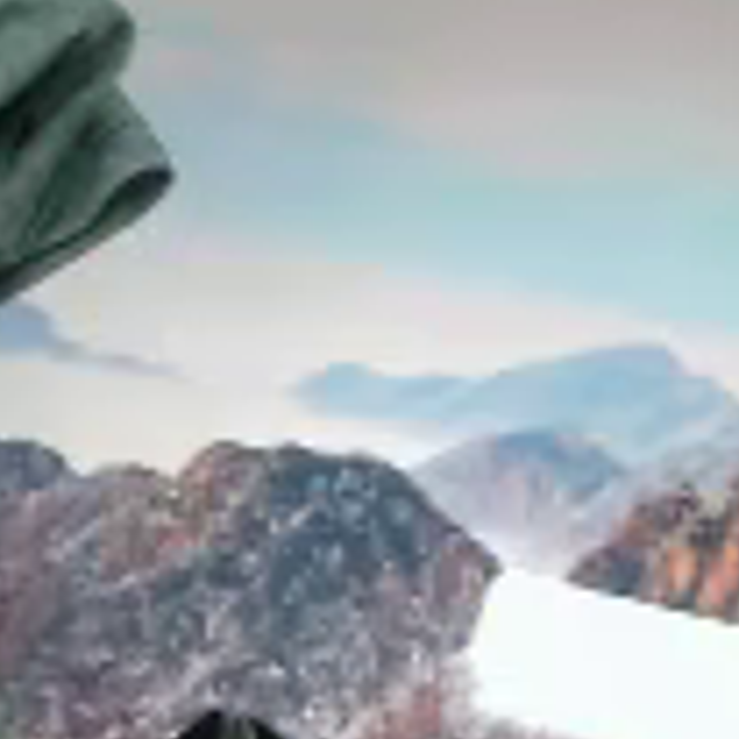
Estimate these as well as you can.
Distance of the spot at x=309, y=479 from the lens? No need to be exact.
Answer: 0.66 meters.
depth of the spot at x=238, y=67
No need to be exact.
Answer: 0.78 meters.
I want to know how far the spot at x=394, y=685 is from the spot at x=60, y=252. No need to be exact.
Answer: 0.26 meters.
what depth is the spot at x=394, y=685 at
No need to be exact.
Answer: 0.60 meters.
